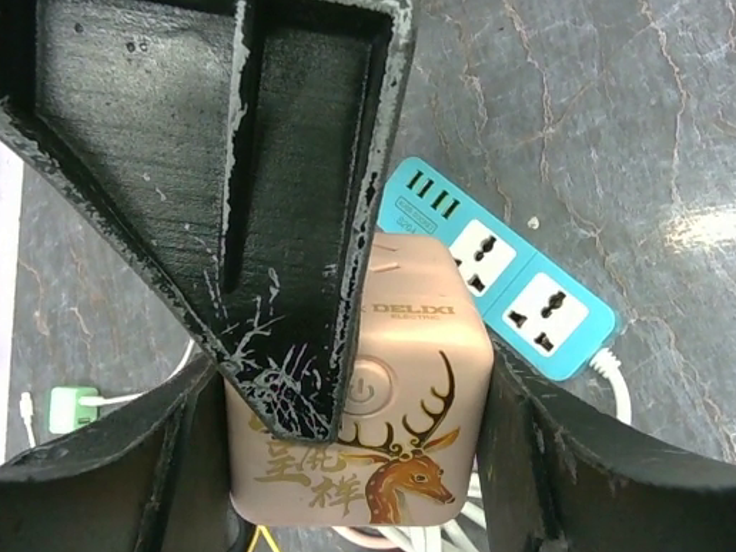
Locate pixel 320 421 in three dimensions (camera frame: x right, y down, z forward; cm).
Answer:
(-0.9, 2.8, 10.6)

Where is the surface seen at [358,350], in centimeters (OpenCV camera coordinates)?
(-0.2, 1.5, 11.0)

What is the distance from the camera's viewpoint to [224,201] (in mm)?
88

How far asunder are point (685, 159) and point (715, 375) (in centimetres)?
11.6

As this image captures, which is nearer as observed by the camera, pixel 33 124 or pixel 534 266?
pixel 33 124

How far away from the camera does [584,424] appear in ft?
0.28

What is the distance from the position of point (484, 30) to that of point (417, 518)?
329 mm

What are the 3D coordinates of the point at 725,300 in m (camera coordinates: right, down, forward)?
(0.183, 0.012, 0.283)

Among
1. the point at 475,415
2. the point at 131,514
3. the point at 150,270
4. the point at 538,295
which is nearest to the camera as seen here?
the point at 131,514

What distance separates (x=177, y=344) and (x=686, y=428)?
37.4cm

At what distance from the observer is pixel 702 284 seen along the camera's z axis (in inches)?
11.39

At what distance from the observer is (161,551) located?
0.08m

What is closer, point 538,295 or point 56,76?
point 56,76

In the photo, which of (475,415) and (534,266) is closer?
(475,415)

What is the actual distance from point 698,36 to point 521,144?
0.11 metres

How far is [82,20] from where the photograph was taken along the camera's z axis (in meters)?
0.08

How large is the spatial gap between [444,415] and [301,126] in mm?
65

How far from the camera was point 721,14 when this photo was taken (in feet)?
0.98

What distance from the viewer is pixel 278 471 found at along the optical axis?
0.387ft

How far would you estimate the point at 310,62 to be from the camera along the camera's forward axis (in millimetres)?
83

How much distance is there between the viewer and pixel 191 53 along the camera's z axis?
8.1 centimetres

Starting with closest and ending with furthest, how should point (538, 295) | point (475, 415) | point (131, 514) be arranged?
point (131, 514) < point (475, 415) < point (538, 295)

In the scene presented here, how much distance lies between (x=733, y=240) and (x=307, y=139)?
10.98 inches
